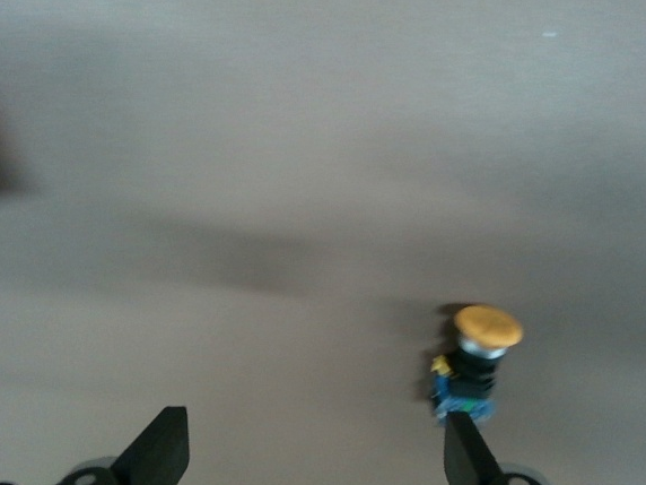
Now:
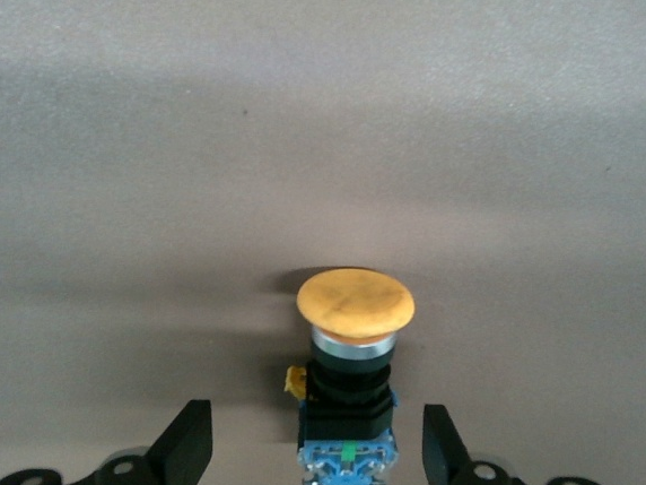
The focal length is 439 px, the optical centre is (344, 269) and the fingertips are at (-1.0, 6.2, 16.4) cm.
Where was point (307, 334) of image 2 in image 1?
[456, 338]
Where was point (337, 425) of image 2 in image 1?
[463, 391]
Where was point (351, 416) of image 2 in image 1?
[472, 387]
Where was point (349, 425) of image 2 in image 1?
[470, 392]
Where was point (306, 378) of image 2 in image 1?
[449, 362]
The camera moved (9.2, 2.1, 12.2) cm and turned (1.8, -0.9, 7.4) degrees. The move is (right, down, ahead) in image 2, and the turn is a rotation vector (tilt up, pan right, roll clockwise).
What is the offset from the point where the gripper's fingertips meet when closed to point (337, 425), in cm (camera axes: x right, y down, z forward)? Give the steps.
In image 1: (463, 391)
Lens distortion: small
With the camera's turn undone = (463, 391) rotated by (-1.8, 0.9, -7.4) degrees = (487, 389)
Disparity in x = 487 - 337 = 150 px
Pixels from centre = 487 - 344 = 143 px
Depth = (focal length * move right - pixels from centre * move ahead) / disparity = (439 * 9.2 - 143 * 12.2) / 150 = (4038.8 - 1744.6) / 150 = 2294.2 / 150 = 15.3 cm
Right of the camera = (x - centre x) * depth / focal length = (337 - 344) * 15.3 / 439 = -0.2 cm
Down from the camera = (y - centre y) * depth / focal length = (425 - 269) * 15.3 / 439 = 5.4 cm
Offset = (right, down, depth) - fingertips = (-0.2, 5.4, 15.3) - (-1.0, 6.2, 16.4) = (0.8, -0.8, -1.1) cm
Between the fingers? yes
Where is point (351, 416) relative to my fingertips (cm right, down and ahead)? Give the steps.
In image 1: (472, 387)
Lens distortion: small
With the camera's turn undone = (472, 387) rotated by (-1.8, 0.9, -7.4) degrees = (496, 384)
Disparity in x = 496 - 351 = 145 px
Pixels from centre = 496 - 344 = 152 px
Depth = (focal length * move right - pixels from centre * move ahead) / disparity = (439 * 9.2 - 152 * 12.2) / 145 = (4038.8 - 1854.4) / 145 = 2184.4 / 145 = 15.1 cm
Right of the camera = (x - centre x) * depth / focal length = (351 - 344) * 15.1 / 439 = 0.2 cm
Down from the camera = (y - centre y) * depth / focal length = (416 - 269) * 15.1 / 439 = 5.1 cm
Offset = (right, down, depth) - fingertips = (0.2, 5.1, 15.1) - (-1.0, 6.2, 16.4) = (1.2, -1.1, -1.3) cm
Between the fingers? maybe
